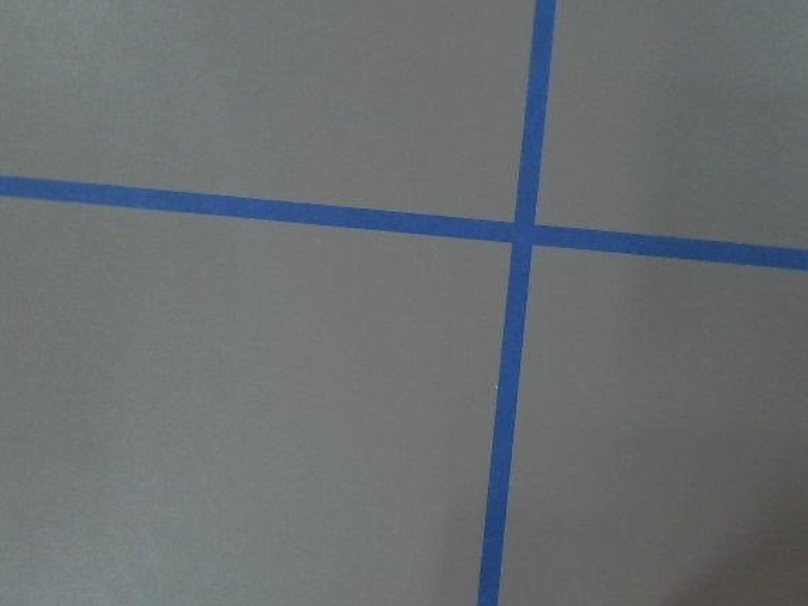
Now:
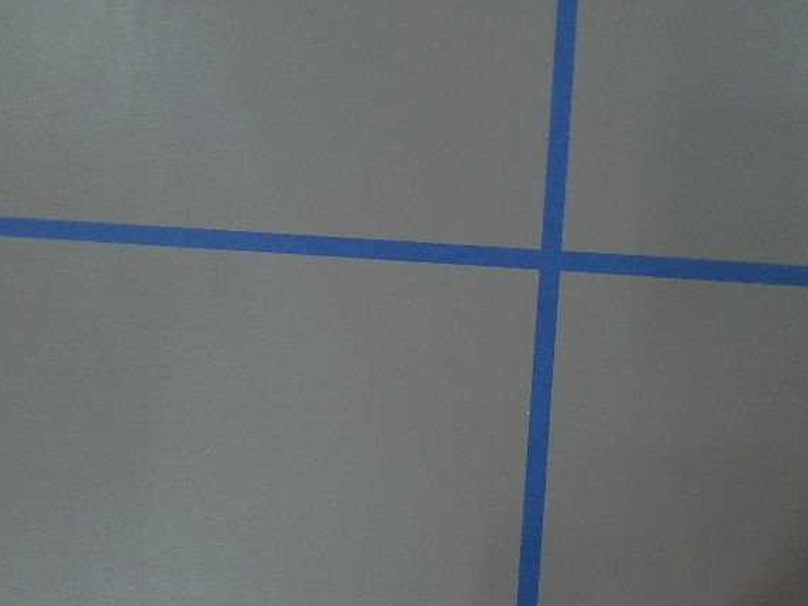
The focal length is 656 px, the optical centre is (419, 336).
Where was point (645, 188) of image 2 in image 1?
[620, 163]
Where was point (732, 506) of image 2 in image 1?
[694, 483]
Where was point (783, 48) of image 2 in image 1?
[763, 26]
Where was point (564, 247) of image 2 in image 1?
[538, 221]
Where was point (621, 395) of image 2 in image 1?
[589, 371]
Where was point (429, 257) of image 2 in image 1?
[400, 227]
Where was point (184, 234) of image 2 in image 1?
[146, 195]
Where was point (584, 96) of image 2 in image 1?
[562, 67]
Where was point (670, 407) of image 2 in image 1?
[637, 385]
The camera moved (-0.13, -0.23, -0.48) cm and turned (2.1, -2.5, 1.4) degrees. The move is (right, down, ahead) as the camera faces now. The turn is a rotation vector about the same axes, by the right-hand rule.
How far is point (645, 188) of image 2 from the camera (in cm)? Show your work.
In image 1: (620, 163)
Lens distortion: small
Corrected for the turn = (620, 163) rotated by (-2.1, 2.5, -1.4) degrees = (646, 181)
Shift in y = 181 − 188 = -7 px, too small to triangulate
Estimated depth ≈ 32.0 cm
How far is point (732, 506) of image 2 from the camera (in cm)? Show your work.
In image 1: (694, 483)
Lens distortion: small
Corrected for the turn = (694, 483) rotated by (-2.1, 2.5, -1.4) degrees = (735, 504)
Shift in x = 735 − 732 = 3 px, too small to triangulate
Estimated depth ≈ 31.5 cm
